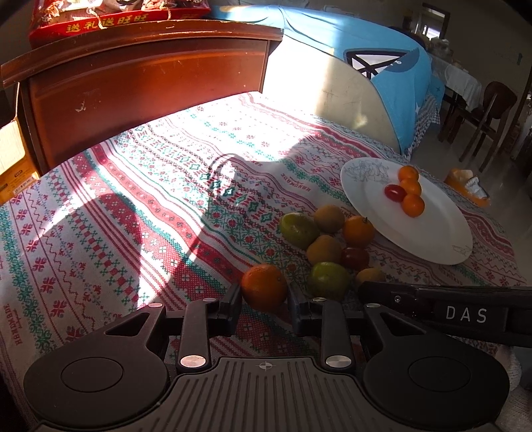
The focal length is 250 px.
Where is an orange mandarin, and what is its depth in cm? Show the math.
Position in the image: (264, 291)
Edge pixels: (259, 264), (270, 312)
Apparent size = √((270 - 259)² + (312 - 264)²) = 49 px
Actual size ≈ 2.8 cm
Depth = focal length × actual size / apparent size = 250 × 2.8 / 49 = 14.3 cm
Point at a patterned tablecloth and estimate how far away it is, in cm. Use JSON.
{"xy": [133, 206], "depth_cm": 21.2}
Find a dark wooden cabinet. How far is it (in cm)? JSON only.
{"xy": [143, 76], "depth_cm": 26.0}
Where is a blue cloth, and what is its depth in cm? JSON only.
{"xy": [382, 56], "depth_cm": 31.3}
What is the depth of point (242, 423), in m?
0.04
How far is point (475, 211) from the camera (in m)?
0.32
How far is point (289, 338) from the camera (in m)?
0.15
